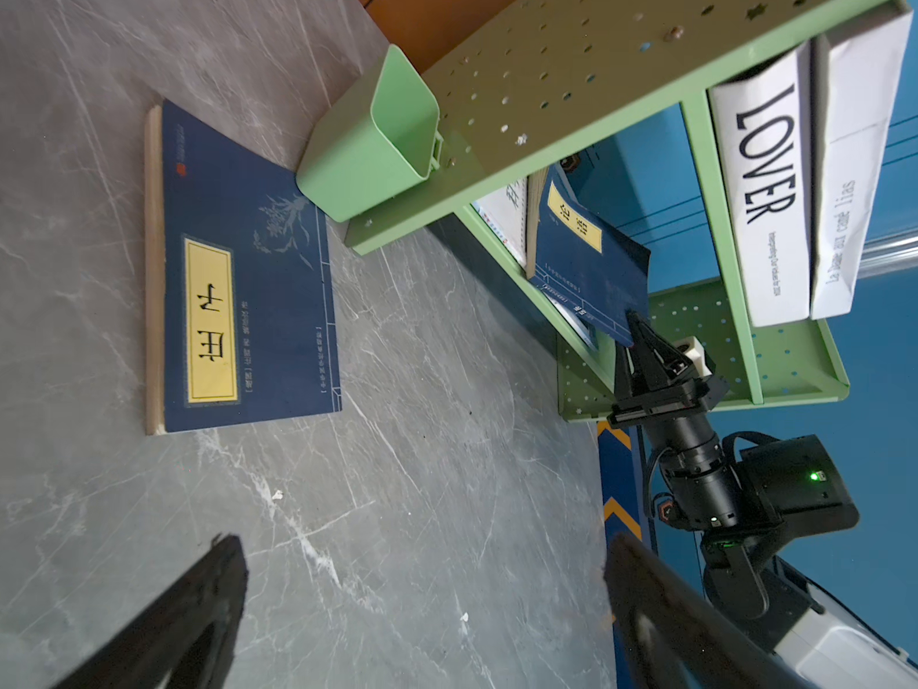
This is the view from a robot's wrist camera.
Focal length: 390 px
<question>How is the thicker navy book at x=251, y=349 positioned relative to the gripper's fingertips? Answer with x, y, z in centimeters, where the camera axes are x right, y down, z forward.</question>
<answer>(-11.8, -4.2, 16.8)</answer>
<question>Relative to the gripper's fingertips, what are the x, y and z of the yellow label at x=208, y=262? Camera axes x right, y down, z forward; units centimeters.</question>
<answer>(-13.8, -9.4, 15.3)</answer>
